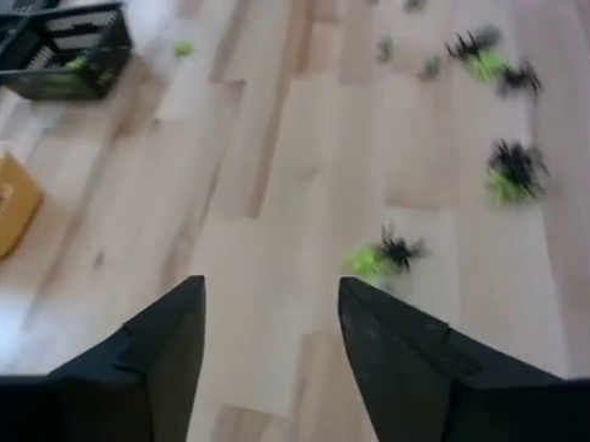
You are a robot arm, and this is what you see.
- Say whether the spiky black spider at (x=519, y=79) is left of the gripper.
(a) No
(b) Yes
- a
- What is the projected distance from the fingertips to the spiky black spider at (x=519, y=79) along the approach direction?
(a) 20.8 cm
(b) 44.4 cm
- a
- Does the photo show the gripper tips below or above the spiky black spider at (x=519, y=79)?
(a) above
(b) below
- b
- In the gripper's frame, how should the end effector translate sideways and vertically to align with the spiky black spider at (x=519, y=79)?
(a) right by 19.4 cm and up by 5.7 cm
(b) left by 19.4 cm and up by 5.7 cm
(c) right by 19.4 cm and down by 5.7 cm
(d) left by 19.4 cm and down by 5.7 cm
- a
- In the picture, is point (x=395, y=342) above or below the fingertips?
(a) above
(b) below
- b
